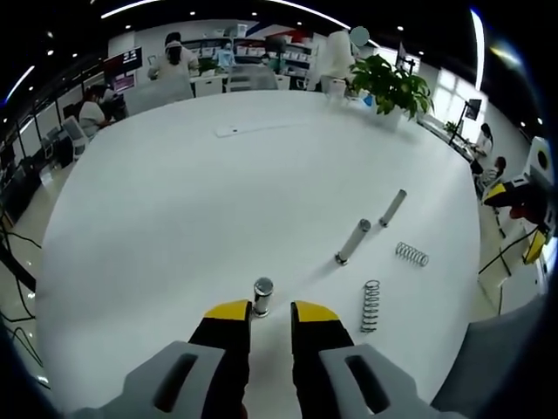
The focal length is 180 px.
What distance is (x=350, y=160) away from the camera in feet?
1.141

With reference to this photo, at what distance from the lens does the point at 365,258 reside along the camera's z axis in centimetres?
18.9

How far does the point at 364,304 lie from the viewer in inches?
5.95

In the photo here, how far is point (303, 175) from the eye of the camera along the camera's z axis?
0.945ft

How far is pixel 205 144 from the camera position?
0.344 meters

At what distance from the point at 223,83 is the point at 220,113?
8.066 ft

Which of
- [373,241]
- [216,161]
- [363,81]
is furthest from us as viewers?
[363,81]

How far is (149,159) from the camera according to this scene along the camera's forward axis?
30.2cm

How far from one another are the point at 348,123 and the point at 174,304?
26.96 inches

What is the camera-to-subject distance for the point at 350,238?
16.0 cm

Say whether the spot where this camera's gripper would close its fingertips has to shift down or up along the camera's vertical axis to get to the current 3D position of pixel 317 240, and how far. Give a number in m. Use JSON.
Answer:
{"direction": "up", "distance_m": 0.033}

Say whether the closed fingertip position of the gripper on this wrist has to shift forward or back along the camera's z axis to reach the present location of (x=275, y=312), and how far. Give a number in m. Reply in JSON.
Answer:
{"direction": "forward", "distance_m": 0.030}

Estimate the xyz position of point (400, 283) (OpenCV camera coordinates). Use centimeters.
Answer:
(14.6, 7.6, 16.7)

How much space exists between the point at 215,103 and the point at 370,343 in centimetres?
83.1

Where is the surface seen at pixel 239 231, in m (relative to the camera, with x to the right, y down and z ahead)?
(-0.039, 0.015, 0.201)

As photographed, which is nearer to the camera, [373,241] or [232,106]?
[373,241]

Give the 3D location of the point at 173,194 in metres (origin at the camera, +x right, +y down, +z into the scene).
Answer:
(-0.145, -0.034, 0.235)

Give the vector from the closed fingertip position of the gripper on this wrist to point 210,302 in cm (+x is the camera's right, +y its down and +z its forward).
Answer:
(-6.0, 1.7, 2.9)

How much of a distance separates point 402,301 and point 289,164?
0.266m

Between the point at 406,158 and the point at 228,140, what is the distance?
0.498m

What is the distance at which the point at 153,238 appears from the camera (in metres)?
0.182

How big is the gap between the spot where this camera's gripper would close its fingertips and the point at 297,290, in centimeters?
5.0

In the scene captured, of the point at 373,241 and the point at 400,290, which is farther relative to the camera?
the point at 373,241

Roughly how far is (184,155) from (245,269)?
260 millimetres

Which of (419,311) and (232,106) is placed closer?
(419,311)

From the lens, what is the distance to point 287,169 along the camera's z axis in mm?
295

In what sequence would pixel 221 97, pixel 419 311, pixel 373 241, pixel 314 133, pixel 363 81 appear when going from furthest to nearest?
1. pixel 221 97
2. pixel 363 81
3. pixel 314 133
4. pixel 373 241
5. pixel 419 311
